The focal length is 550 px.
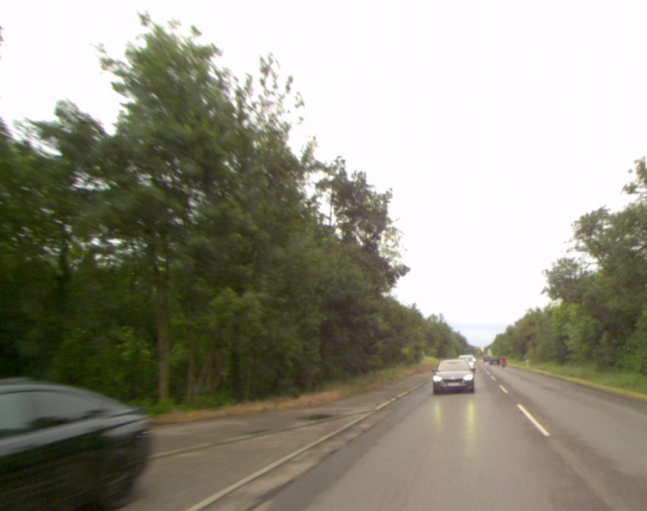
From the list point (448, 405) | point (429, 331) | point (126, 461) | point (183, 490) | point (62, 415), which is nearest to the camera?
point (62, 415)

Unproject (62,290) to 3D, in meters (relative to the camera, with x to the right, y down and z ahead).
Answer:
(-8.26, 1.40, 21.68)

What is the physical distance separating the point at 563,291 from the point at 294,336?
20.7 meters

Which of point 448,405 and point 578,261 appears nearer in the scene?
point 448,405

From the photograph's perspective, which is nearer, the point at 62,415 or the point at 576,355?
the point at 62,415

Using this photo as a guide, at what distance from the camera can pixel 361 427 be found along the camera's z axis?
1339cm

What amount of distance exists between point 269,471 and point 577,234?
2985 cm

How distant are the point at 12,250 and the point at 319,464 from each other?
16668mm

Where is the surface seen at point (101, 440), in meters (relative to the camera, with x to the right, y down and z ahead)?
(-2.19, 1.95, 6.27)

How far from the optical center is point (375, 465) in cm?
834

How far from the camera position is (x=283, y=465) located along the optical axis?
8.93 meters

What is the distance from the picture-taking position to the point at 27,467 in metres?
5.25

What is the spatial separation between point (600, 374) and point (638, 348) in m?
2.84

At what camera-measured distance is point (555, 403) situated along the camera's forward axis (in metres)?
16.7

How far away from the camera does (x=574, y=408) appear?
15.0 m

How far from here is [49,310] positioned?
23.4 m

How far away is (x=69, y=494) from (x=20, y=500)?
0.62m

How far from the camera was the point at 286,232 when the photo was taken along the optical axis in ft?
64.0

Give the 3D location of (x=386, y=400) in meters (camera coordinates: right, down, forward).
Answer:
(2.45, 5.42, 20.50)

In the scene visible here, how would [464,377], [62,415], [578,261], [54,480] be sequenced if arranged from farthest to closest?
[578,261] → [464,377] → [62,415] → [54,480]

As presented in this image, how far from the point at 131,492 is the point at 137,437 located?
0.63 m

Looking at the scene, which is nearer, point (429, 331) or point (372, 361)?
point (372, 361)

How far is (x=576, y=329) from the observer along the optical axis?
4193 cm
